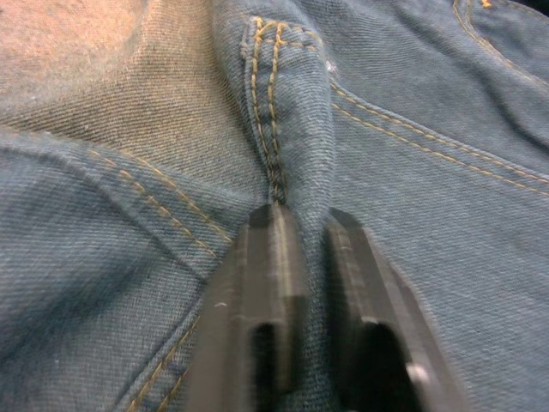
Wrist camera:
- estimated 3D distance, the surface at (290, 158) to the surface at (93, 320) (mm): 64
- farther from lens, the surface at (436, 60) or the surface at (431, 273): surface at (436, 60)
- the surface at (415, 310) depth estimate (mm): 62
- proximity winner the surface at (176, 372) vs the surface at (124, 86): surface at (176, 372)
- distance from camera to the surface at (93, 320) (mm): 78
